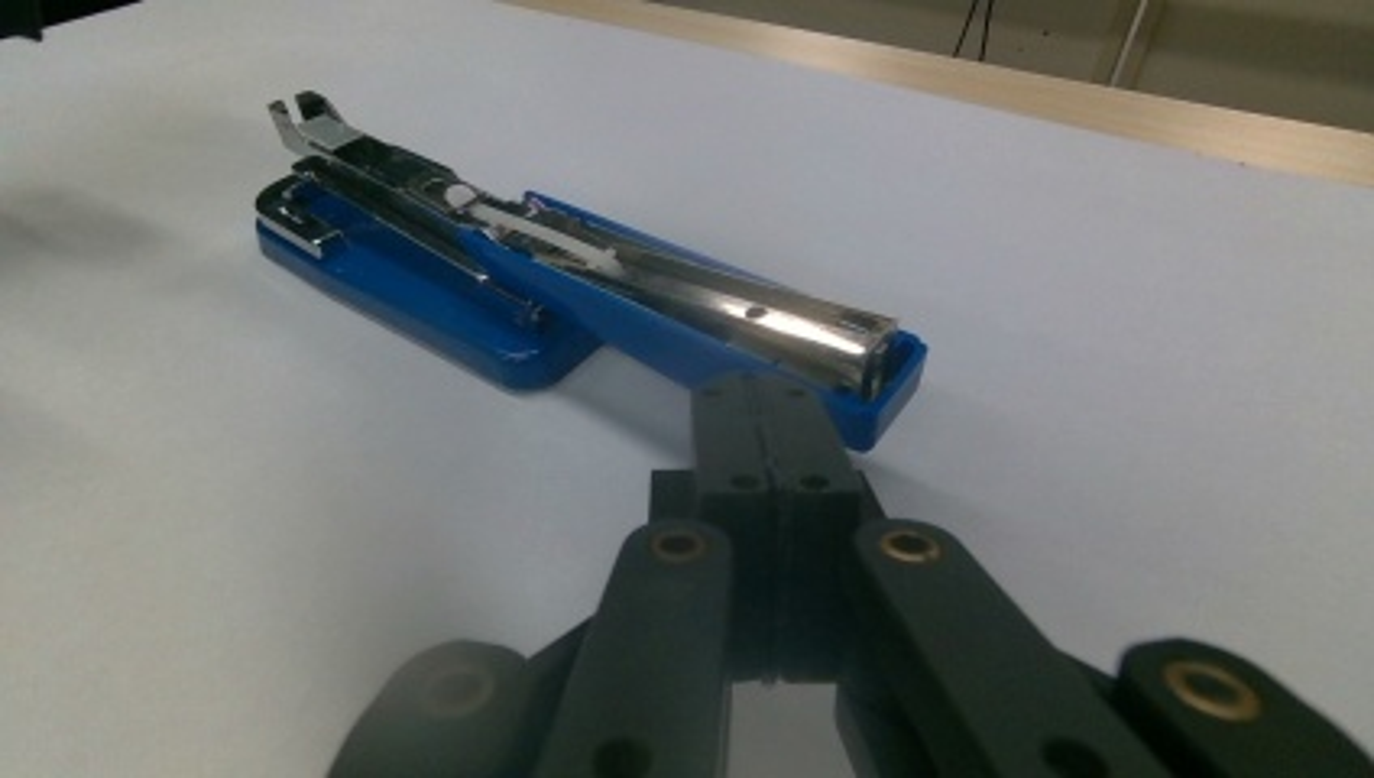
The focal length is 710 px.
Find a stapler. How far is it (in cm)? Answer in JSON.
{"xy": [568, 277], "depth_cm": 15.9}
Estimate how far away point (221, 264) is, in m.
0.23
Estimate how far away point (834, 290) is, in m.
0.20
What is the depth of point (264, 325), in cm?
20.3
